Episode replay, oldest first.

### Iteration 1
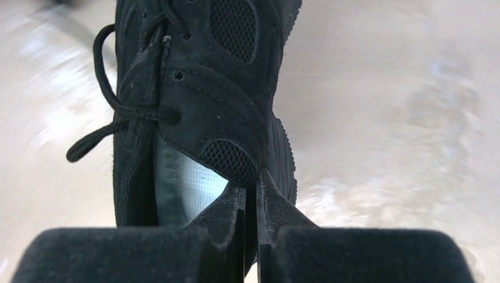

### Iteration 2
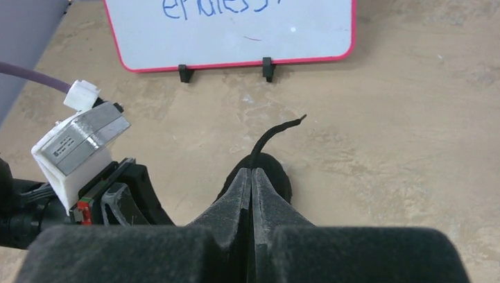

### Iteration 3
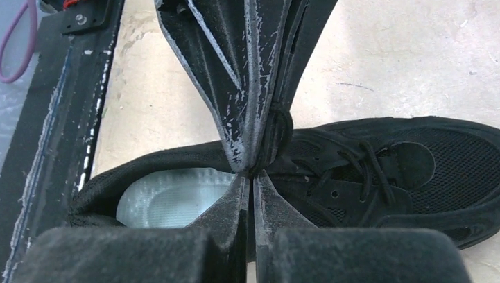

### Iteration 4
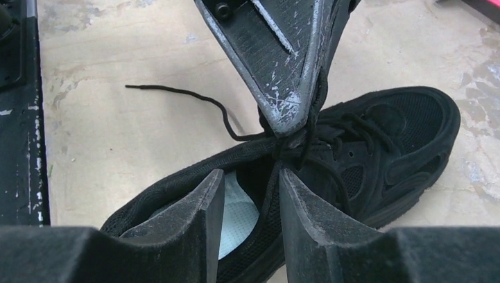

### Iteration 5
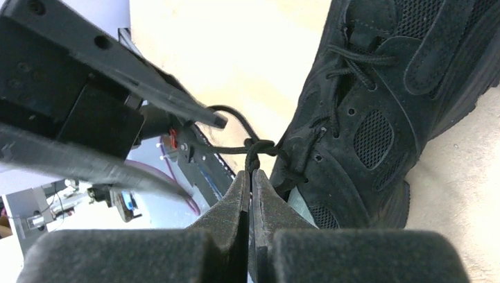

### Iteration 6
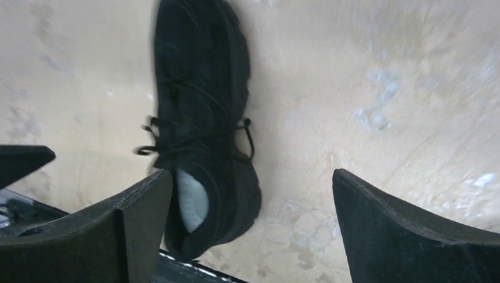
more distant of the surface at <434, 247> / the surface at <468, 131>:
The surface at <468, 131>.
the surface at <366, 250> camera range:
10 centimetres.
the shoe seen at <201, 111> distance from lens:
28 centimetres.
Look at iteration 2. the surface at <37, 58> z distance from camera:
75 centimetres.
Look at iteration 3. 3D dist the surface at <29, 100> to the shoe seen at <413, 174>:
43 centimetres.
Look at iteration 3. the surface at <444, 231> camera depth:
15 centimetres.
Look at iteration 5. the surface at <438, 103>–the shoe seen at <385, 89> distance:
3 centimetres.
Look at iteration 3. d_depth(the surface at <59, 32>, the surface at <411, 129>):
24 centimetres.
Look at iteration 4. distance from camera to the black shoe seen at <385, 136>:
20 centimetres.
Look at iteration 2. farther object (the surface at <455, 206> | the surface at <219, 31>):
The surface at <219, 31>.
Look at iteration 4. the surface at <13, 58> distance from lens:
36 centimetres.
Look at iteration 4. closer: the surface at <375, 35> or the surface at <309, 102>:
The surface at <309, 102>.
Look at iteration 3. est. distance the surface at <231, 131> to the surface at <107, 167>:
24 centimetres.
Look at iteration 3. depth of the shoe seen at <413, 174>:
16 centimetres.
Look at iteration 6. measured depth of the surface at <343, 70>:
29 centimetres.
